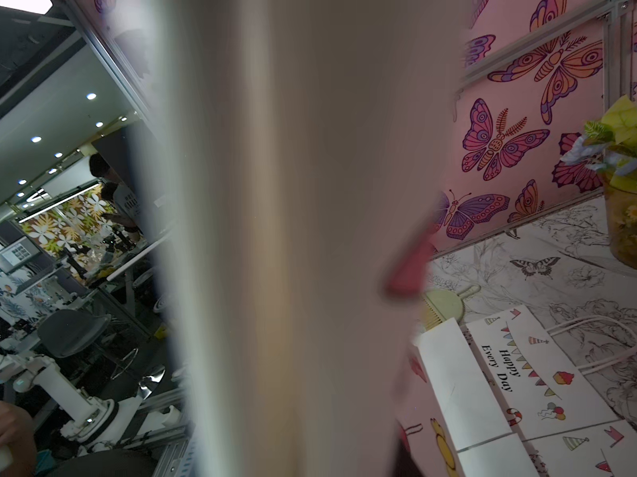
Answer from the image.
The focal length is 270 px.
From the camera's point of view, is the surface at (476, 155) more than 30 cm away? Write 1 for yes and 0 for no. 1
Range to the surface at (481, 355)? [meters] 0.509 m
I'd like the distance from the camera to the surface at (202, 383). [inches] 2.8 in
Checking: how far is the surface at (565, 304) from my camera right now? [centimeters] 50.6 cm
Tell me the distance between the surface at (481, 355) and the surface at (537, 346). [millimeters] 91 mm
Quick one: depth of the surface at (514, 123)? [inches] 26.1 in
